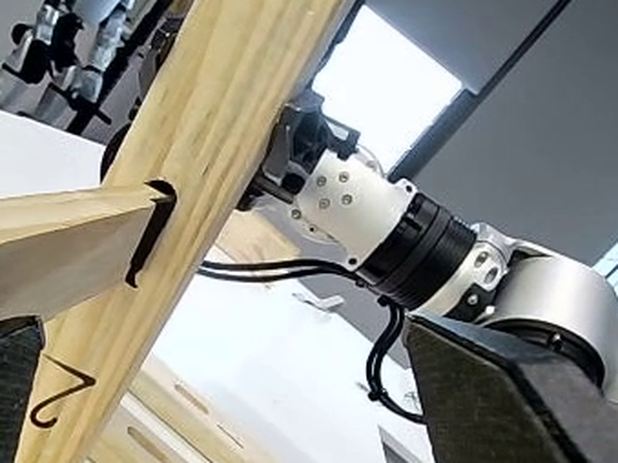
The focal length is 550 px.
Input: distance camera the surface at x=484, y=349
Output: 7.5 centimeters
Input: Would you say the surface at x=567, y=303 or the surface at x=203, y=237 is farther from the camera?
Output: the surface at x=567, y=303
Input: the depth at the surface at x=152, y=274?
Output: 17.7 centimeters
